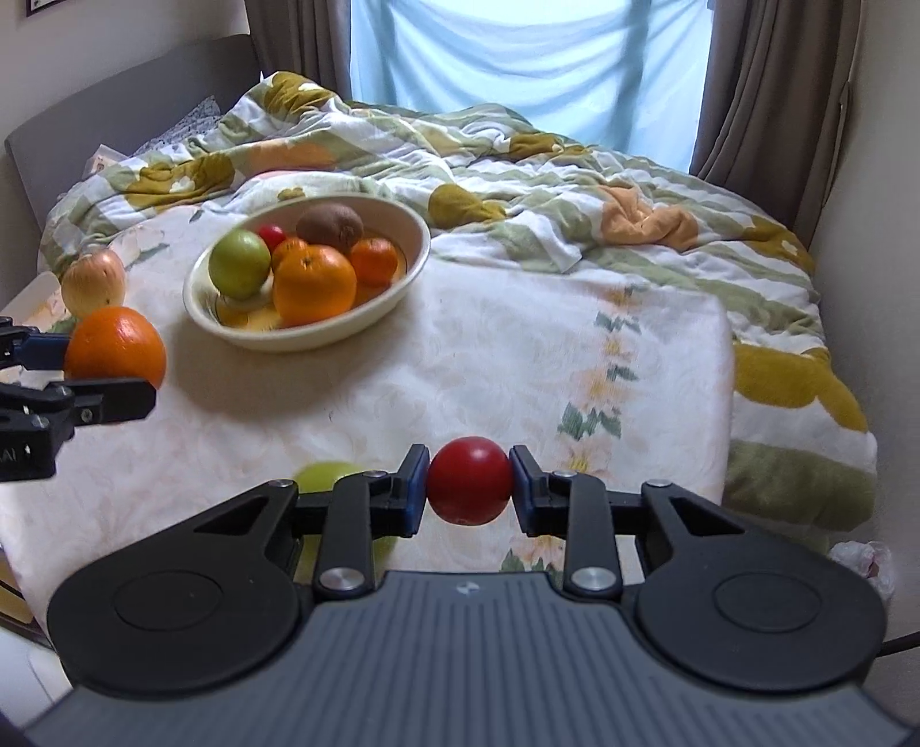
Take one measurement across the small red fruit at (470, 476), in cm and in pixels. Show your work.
True size ≈ 2.7 cm
Edge pixels: (470, 436), (470, 526)
Size in pixels = 526 - 436 = 90 px
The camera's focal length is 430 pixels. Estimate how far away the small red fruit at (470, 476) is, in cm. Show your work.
Distance = focal length × true size / size in pixels = 430 × 2.7 / 90 = 12.9 cm
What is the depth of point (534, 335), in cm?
28.4
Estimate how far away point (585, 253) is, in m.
0.70
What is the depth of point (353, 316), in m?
0.24
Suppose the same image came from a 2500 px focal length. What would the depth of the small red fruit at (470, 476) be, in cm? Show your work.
Distance = focal length × true size / size in pixels = 2500 × 2.7 / 90 = 75.0 cm
